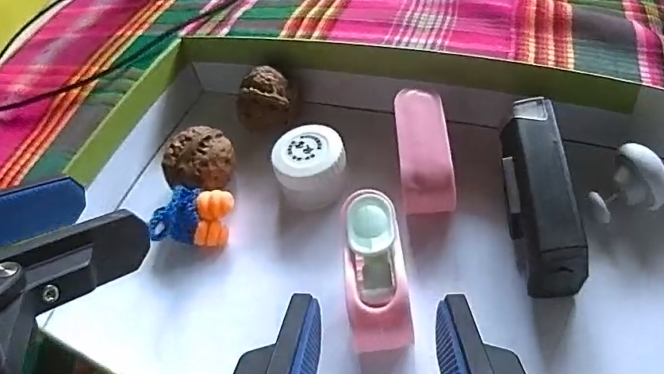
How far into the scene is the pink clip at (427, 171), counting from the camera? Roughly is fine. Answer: 161 mm
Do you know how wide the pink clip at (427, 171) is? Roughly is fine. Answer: 18 mm
